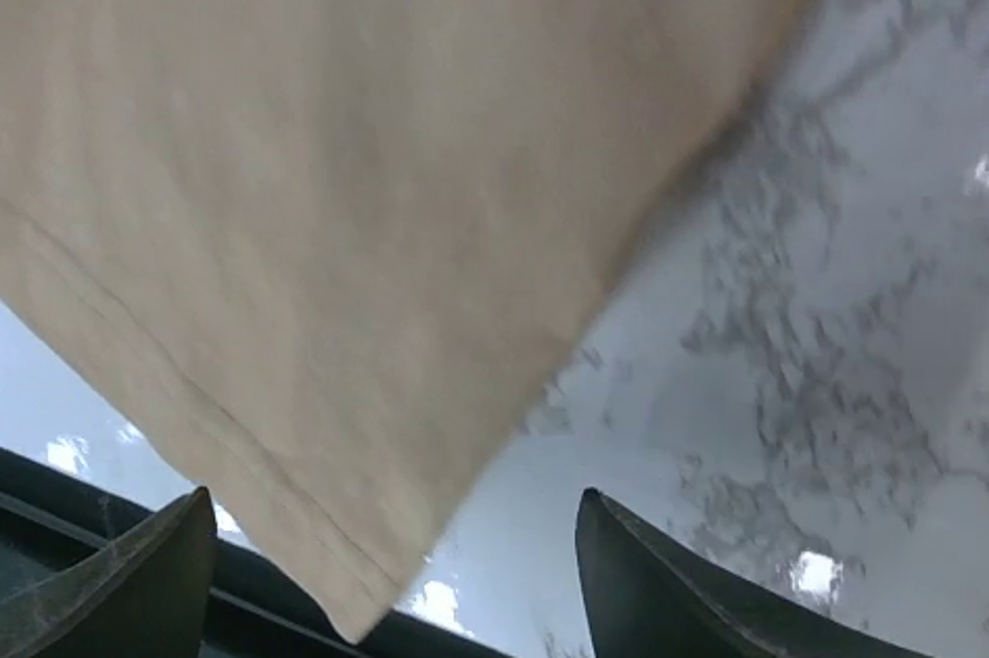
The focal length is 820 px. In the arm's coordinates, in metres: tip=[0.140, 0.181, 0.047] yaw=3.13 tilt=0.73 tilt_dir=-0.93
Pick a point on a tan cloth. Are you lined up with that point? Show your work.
Tan cloth: at (308, 166)
Spot straight below the gripper: (465, 456)
Gap right in the picture ≈ -0.036 m
Gap up in the picture ≈ 0.060 m
Picture right, in the arm's axes = (cos(yaw), sin(yaw)) = (cos(3.13), sin(3.13)) = (-1.000, 0.012)
Picture up, in the arm's axes = (-sin(yaw), cos(yaw)) = (-0.012, -1.000)
Move = gap right × picture right + gap up × picture up = -0.036 × (-1.000, 0.012) + 0.060 × (-0.012, -1.000) = (0.035, -0.060) m
Goal = tip + move = (0.140, 0.181) + (0.035, -0.060) = (0.175, 0.121) m
Distance to move = √(0.035² + (-0.060)²) = 0.069 m
Lined up (within 0.02 m)? 0.069 ≥ 0.02, so no
